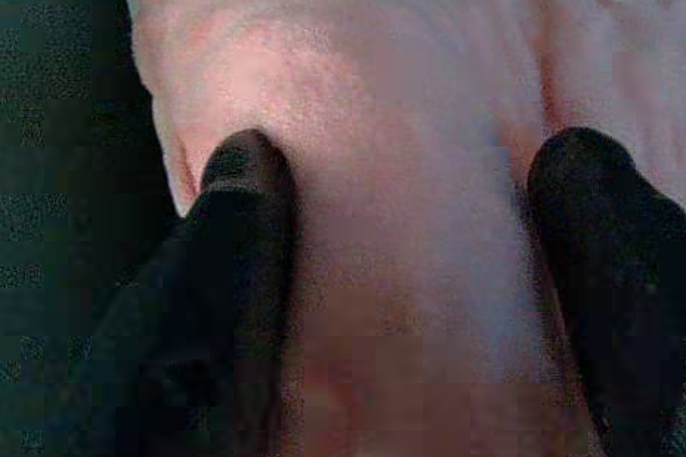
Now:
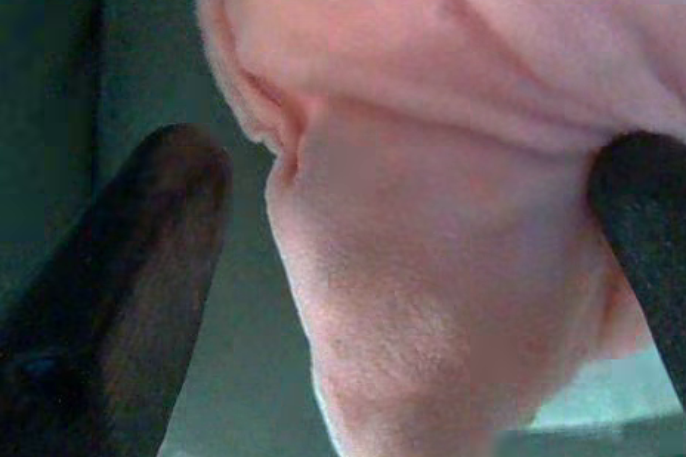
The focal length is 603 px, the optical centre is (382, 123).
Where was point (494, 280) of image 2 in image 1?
out of view
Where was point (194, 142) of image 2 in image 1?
on the gripper
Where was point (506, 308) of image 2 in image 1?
out of view
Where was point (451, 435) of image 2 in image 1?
out of view
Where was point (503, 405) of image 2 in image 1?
out of view
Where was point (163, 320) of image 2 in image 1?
on the gripper
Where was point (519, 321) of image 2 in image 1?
out of view
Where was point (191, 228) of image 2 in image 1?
on the gripper
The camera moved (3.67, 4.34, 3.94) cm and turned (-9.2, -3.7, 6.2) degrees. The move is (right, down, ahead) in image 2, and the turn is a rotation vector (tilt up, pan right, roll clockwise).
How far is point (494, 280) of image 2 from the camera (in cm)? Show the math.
In image 1: out of view, so can't triangulate
Estimated depth ≈ 9.5 cm
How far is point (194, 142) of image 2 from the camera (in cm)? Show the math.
In image 1: it moves with the camera, so can't triangulate
Estimated depth ≈ 9.6 cm
